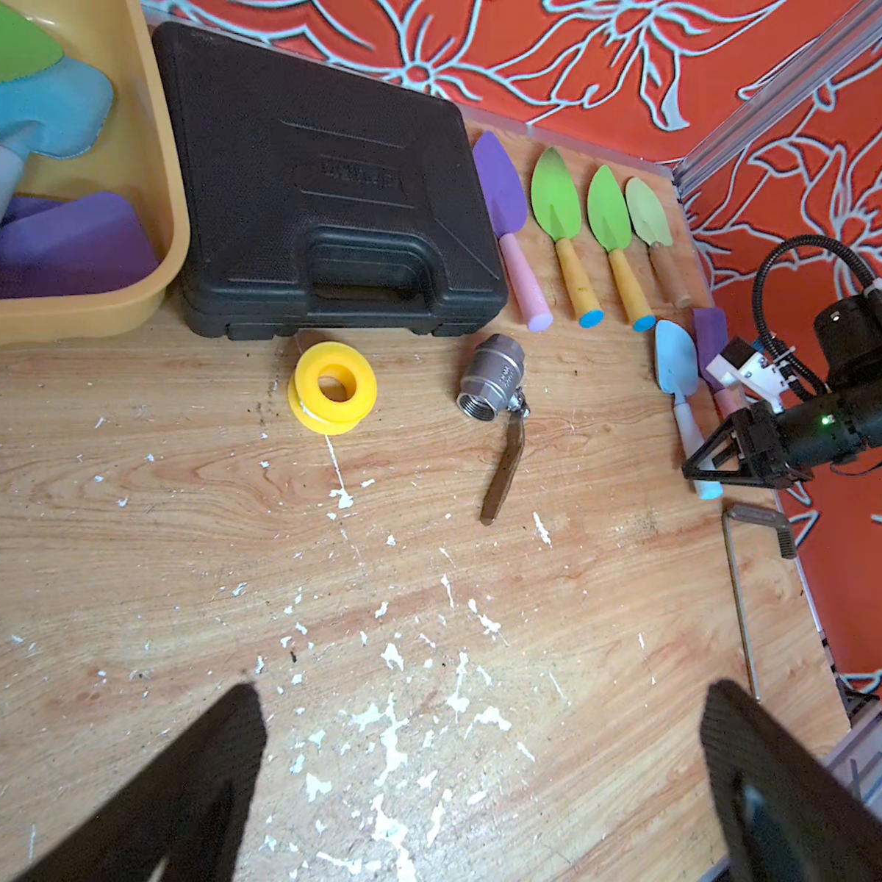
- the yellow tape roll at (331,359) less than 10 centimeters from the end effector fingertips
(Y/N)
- N.
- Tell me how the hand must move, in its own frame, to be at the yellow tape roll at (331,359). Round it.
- Left by 0.10 meters / down by 0.03 meters / forward by 0.27 meters.
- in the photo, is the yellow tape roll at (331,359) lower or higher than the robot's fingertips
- Higher.
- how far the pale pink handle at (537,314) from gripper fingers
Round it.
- 0.39 meters.
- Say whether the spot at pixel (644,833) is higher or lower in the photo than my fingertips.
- Lower.
